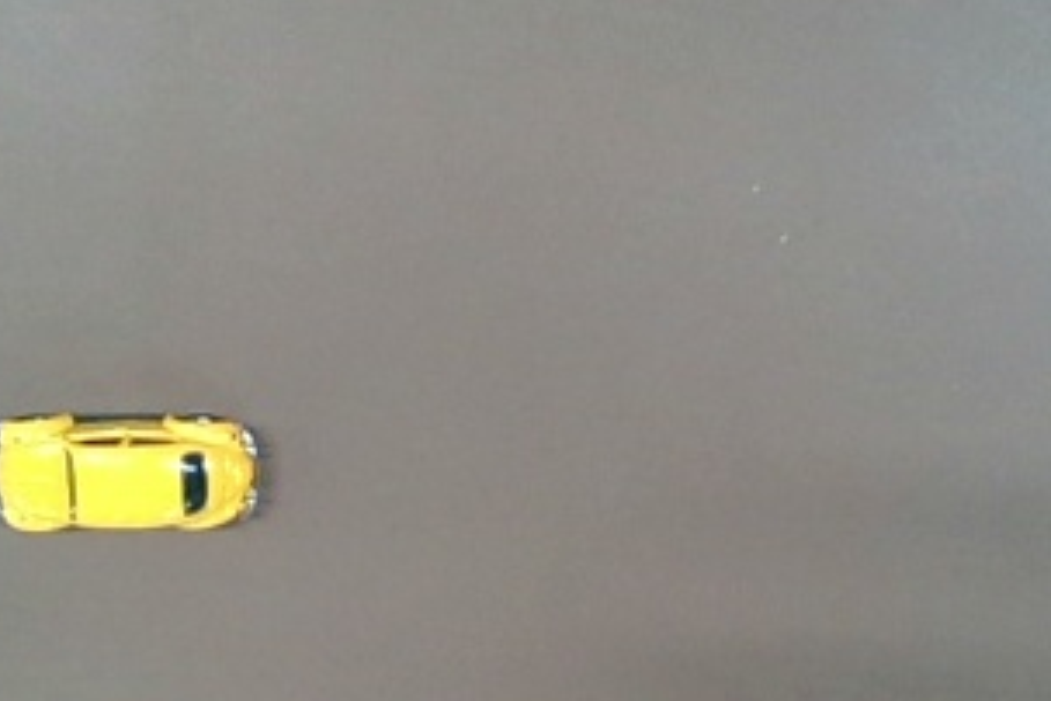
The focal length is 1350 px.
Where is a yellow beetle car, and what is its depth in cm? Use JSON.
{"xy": [126, 473], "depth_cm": 53.2}
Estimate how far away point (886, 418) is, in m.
0.557
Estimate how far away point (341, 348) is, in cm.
55.2
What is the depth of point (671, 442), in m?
0.559
